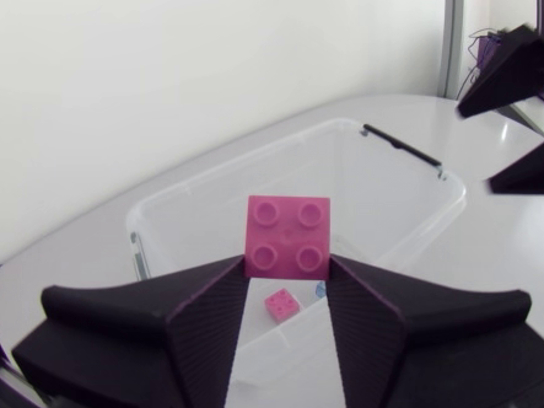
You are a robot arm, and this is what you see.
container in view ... Y
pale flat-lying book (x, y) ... No pale flat-lying book visible
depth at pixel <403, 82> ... 97.8 cm
